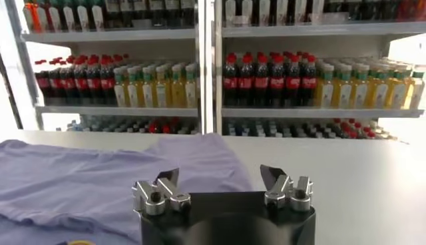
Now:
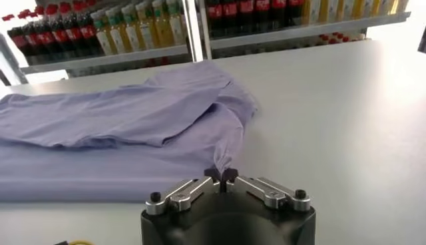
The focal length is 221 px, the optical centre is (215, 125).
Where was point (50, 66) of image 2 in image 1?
[65, 109]
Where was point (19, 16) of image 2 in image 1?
[51, 62]
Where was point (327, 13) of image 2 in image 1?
[339, 99]
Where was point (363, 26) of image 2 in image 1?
[375, 115]
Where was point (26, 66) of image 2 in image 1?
[43, 105]
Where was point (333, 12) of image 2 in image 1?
[346, 100]
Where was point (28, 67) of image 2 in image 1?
[45, 107]
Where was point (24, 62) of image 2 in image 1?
[42, 102]
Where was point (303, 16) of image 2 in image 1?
[316, 99]
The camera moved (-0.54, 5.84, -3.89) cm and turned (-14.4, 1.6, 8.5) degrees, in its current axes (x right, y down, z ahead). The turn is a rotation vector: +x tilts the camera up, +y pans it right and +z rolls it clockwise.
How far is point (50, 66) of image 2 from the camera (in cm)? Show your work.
Match in image 1: (65, 109)
Lens distortion: small
With the camera's turn undone = (65, 109) rotated by (14.4, -1.6, -8.5) degrees = (45, 75)
Shift in y = 75 - 66 = 9 px, too small to triangulate
Estimated depth ≈ 112.5 cm
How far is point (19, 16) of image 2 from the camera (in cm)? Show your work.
Match in image 1: (51, 62)
Lens distortion: small
With the camera's turn undone = (51, 62) rotated by (14.4, -1.6, -8.5) degrees = (11, 24)
Shift in x = 11 - 19 = -8 px, too small to triangulate
Estimated depth ≈ 107.0 cm
